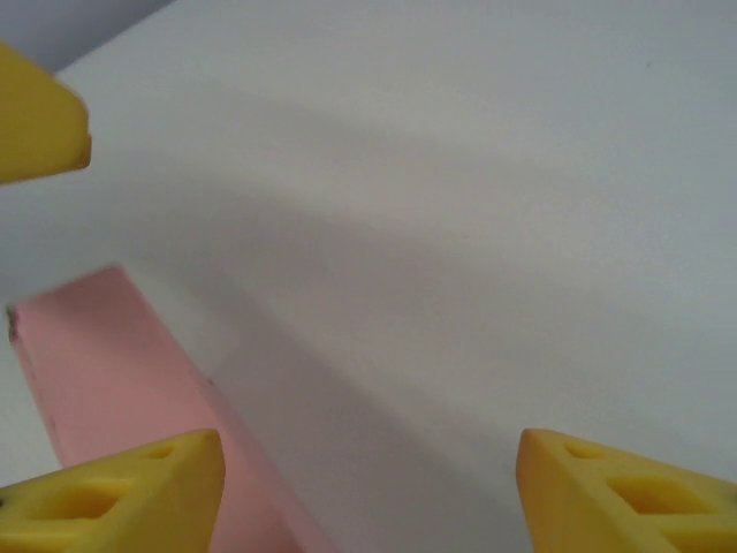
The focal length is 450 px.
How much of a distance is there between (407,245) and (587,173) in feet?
0.437

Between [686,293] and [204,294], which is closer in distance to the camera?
[686,293]

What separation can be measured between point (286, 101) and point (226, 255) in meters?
0.183

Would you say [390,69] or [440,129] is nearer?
[440,129]

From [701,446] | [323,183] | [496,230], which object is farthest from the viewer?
[323,183]

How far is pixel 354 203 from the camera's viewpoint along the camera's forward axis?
320 millimetres

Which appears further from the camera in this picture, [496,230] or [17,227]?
[17,227]

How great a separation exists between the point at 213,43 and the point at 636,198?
1.559 feet

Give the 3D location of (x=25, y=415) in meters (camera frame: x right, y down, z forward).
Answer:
(-0.199, 0.080, 0.257)

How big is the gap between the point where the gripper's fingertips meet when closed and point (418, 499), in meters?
0.124

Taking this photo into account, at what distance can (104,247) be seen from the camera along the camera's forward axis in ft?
1.095

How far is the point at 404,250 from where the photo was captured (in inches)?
11.25

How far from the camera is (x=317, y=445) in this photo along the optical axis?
0.220 meters

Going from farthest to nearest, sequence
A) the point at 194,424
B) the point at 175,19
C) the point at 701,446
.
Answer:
the point at 175,19
the point at 701,446
the point at 194,424

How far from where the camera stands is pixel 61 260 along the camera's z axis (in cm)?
33.3

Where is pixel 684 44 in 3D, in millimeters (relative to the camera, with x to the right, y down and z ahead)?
(260, -191, 368)

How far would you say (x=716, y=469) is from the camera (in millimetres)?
188

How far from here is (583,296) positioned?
0.246 metres

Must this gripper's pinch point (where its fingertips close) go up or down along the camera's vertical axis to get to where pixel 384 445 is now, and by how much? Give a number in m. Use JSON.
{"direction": "down", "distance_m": 0.045}

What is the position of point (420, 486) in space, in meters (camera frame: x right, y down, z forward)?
(0.023, 0.095, 0.201)

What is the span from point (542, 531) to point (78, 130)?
12.6 centimetres

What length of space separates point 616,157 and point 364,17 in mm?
328

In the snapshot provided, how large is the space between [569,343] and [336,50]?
0.376 meters

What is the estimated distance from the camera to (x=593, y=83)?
0.358 m

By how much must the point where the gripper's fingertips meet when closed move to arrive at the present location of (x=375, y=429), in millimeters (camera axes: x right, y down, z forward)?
(2, 39, 127)

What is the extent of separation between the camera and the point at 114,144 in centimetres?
42.1

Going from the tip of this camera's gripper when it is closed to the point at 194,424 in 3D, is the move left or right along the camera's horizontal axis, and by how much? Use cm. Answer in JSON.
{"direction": "left", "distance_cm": 5.3}
